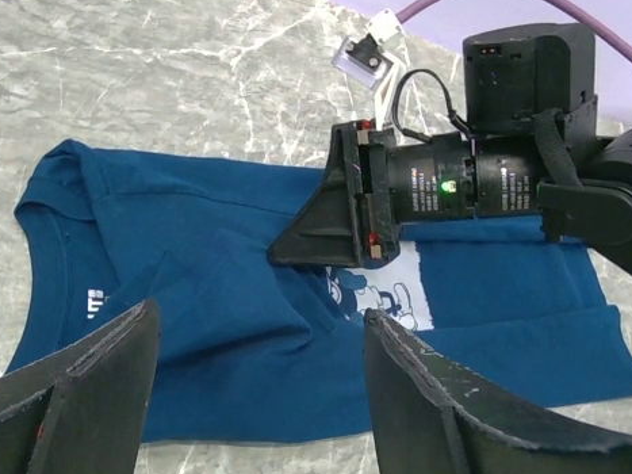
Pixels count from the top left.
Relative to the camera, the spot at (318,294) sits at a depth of 17.8 inches.
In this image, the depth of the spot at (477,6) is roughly 26.7 inches.
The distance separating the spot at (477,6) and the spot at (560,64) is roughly 16.6 inches.
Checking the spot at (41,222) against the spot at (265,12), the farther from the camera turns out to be the spot at (265,12).
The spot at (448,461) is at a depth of 2.9 inches.
